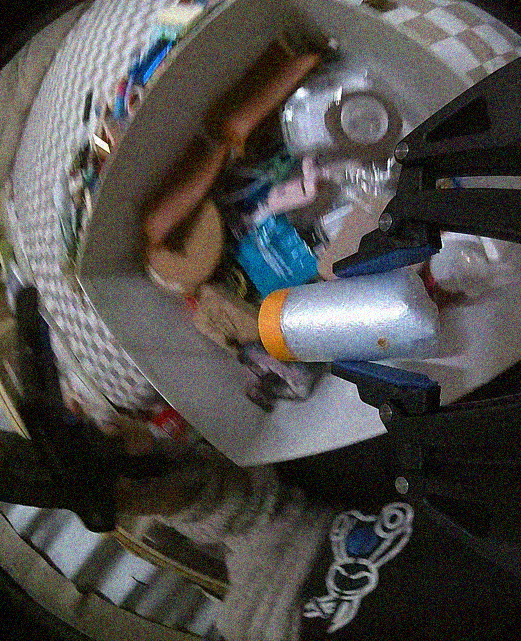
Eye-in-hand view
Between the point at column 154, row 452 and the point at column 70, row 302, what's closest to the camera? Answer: point at column 154, row 452
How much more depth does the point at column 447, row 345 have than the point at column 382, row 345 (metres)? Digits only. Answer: 0.043
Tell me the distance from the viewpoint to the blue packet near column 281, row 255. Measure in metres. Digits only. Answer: 0.205
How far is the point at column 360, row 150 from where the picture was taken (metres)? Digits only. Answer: 0.117
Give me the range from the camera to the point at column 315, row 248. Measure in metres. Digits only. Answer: 0.199
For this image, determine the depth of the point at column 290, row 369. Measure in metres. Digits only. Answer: 0.226
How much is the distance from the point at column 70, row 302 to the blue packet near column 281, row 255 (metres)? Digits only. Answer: 0.542
